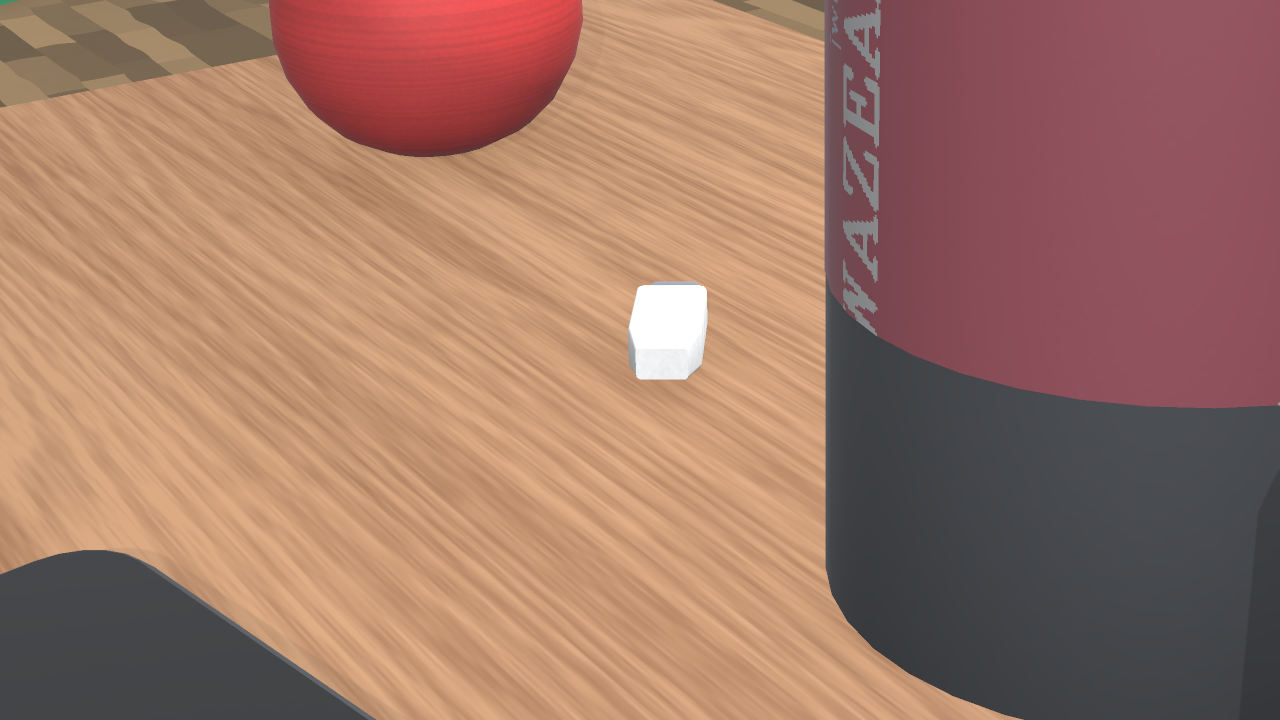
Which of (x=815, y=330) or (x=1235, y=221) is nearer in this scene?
(x=1235, y=221)

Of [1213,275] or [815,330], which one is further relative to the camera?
[815,330]

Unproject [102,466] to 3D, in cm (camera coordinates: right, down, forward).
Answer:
(-7.5, 1.5, 30.4)

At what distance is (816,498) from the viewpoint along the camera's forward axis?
0.946 feet

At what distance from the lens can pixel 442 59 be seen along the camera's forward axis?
39.1 cm

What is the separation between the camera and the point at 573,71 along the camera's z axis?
0.470m

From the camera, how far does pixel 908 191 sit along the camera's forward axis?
0.741 feet

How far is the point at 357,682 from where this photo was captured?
0.824 feet

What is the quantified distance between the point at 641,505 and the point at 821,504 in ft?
0.078

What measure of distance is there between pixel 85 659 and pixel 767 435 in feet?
0.343

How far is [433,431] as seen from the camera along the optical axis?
1.020 ft

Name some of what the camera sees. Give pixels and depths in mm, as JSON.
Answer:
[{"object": "plug", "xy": [667, 330], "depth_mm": 323}]

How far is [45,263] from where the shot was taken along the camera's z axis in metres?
0.377

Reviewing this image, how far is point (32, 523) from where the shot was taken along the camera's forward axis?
11.41 inches

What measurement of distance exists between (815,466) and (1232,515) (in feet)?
0.270

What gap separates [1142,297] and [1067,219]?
11mm

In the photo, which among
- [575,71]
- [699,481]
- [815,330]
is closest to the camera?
[699,481]

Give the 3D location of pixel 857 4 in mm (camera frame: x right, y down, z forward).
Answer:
(23, -37, 227)
